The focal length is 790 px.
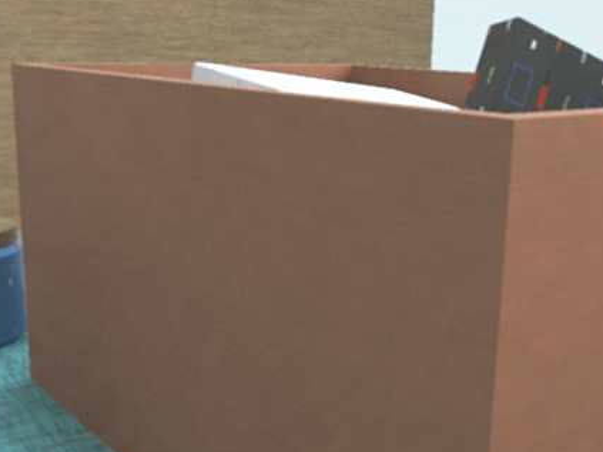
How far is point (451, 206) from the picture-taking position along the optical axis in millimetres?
245

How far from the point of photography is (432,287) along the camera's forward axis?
25.6 cm

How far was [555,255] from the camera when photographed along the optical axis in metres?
0.25

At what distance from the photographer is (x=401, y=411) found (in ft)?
0.90

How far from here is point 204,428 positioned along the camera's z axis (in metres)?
0.39

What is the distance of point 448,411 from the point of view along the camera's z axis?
0.26 metres

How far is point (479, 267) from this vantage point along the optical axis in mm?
239

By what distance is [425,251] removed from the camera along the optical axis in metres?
0.26

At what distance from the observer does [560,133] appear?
23.8cm
